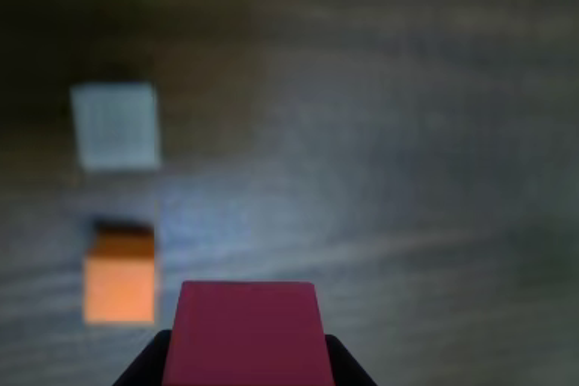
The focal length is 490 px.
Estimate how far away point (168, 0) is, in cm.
18.0
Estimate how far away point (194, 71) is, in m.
0.188
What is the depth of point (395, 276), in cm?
22.7
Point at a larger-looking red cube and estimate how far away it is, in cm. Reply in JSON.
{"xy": [248, 385], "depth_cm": 7.3}
